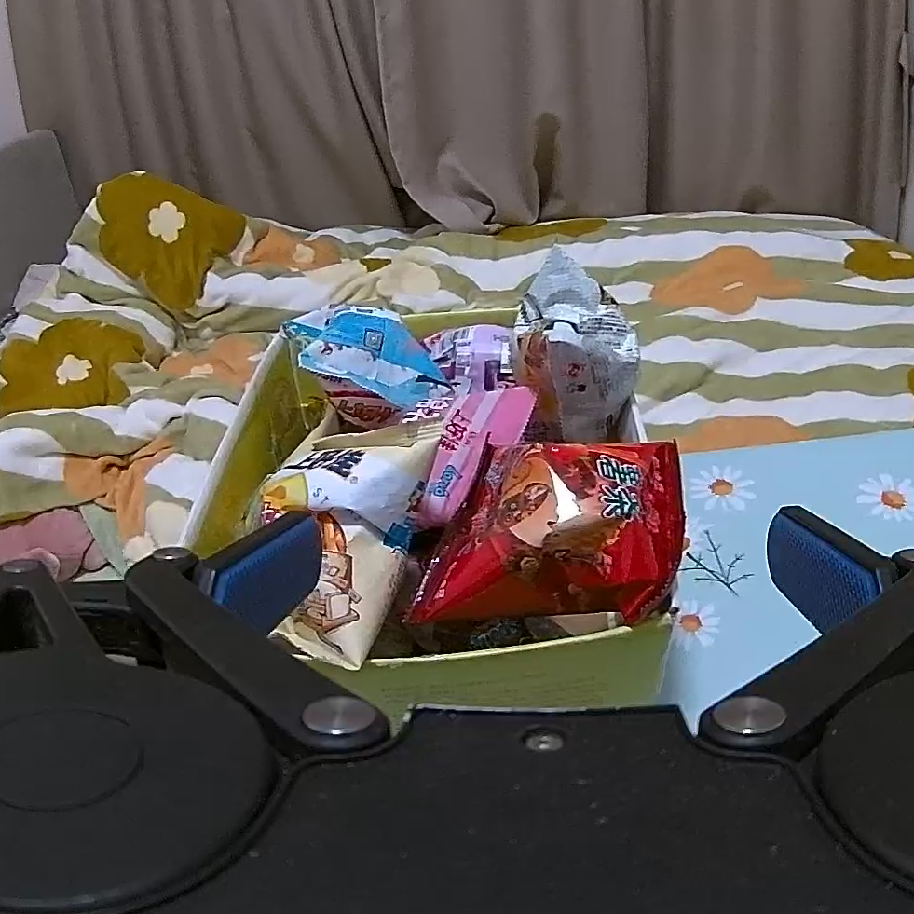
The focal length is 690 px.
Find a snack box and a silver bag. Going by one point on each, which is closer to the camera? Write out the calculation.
Snack box: at (520, 671), depth ≈ 28.3 cm
Silver bag: at (580, 352), depth ≈ 38.4 cm
Comparison: 28.3 < 38.4
Closer to the camera: snack box
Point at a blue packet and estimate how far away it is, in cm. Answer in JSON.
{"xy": [361, 347], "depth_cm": 40.0}
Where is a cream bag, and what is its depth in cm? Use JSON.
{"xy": [343, 531], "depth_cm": 28.1}
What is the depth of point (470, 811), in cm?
4.9
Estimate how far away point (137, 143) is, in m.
1.420
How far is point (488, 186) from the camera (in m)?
1.517
